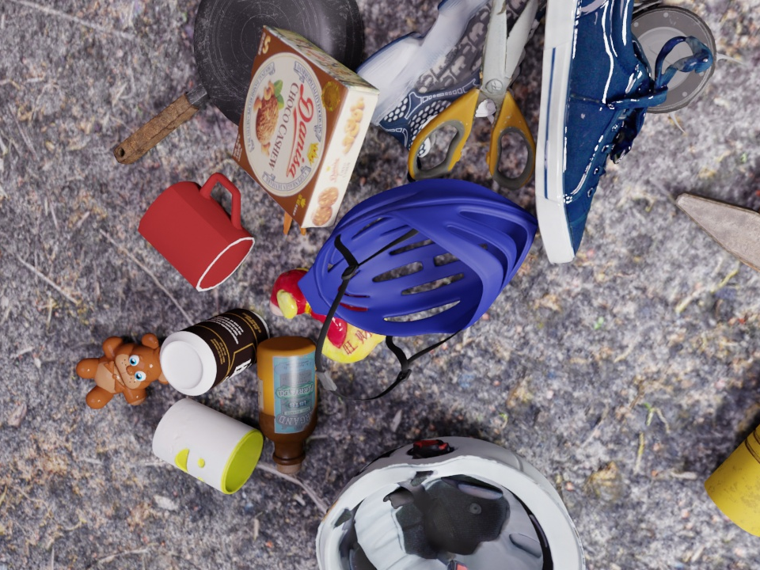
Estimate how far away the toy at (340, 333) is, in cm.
80.6
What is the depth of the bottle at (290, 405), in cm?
84.6
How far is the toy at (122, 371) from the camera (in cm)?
91.8
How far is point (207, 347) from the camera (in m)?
0.789
